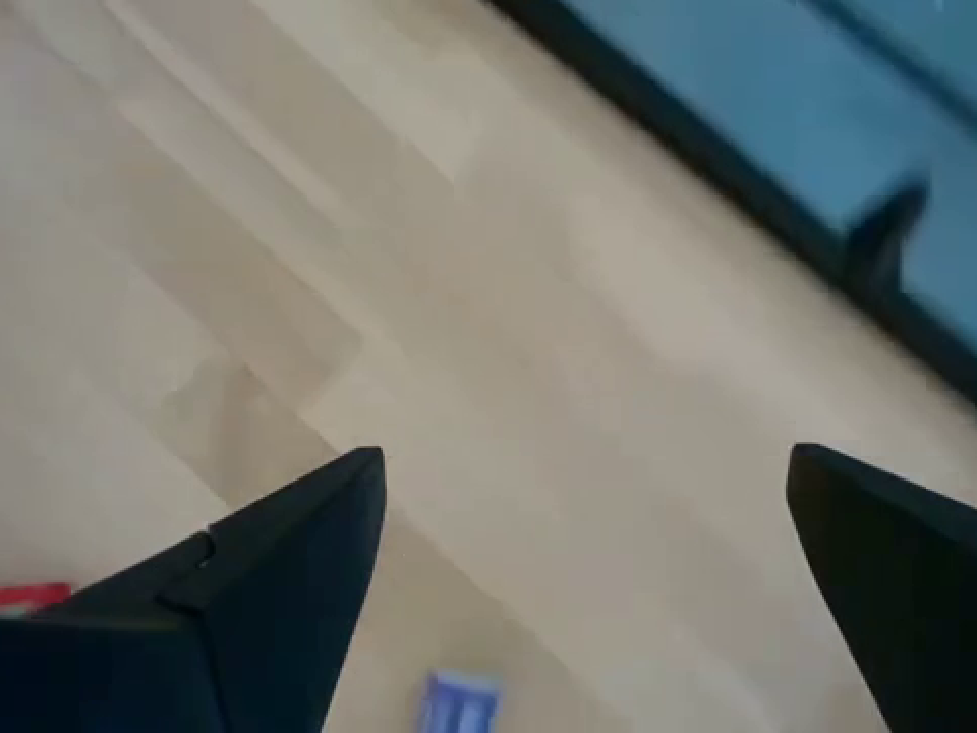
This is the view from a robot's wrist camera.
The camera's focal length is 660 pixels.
Operator: Along the hand's up/down axis, how far is the small blue block seen at column 461, row 703 from the gripper's pointing line in millimetres? Use signs: + is down.
Robot: +163
Operator: Estimate the left/right move needed to align the gripper with the small blue block seen at column 461, row 703. Give it in millimetres. Use signs: + is right.
Robot: -39
Operator: Along the approach direction, how far is the small blue block seen at column 461, row 703 past the fingertips in millimetres?
Robot: 102
